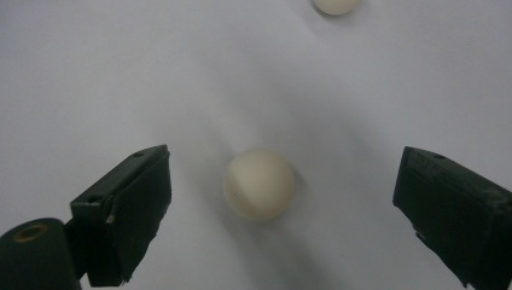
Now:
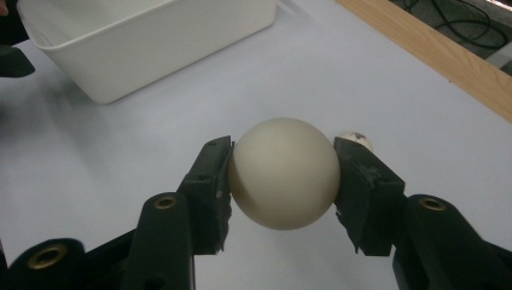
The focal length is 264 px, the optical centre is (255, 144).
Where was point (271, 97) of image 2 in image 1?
out of view
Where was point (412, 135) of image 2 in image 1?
out of view
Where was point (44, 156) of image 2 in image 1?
out of view
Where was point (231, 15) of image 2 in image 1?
out of view
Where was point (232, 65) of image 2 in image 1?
out of view
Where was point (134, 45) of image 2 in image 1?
out of view
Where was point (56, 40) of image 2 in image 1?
out of view
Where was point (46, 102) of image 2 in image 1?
out of view
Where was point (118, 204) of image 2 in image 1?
[16, 54]
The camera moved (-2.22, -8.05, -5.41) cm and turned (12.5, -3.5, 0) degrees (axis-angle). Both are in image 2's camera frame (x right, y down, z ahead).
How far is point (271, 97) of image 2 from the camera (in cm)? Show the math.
Match in image 1: out of view, so can't triangulate
Depth ~ 32.0 cm
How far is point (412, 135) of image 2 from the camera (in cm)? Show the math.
Match in image 1: out of view, so can't triangulate
Depth ~ 29.3 cm
